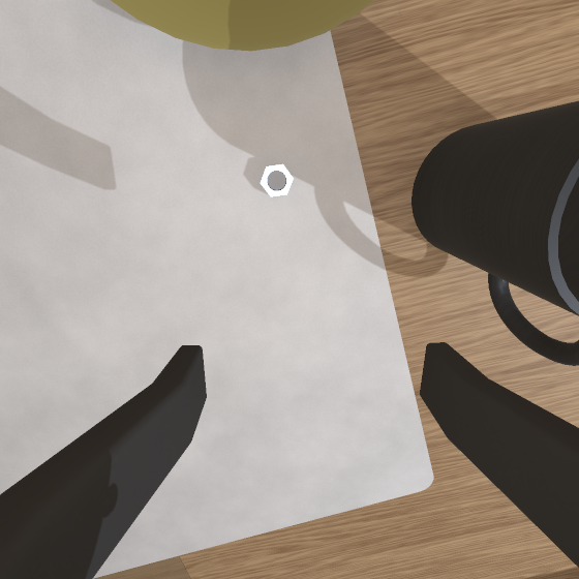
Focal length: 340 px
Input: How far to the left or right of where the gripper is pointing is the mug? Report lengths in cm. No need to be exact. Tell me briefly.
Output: Something like 7 centimetres right.
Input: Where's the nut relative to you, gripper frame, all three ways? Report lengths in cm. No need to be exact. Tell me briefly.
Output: About 2 centimetres left, 5 centimetres up and 10 centimetres forward.
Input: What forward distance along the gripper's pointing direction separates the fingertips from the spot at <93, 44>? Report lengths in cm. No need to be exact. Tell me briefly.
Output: Approximately 11 centimetres.
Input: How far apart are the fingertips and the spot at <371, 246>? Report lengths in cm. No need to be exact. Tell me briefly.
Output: 12 centimetres.
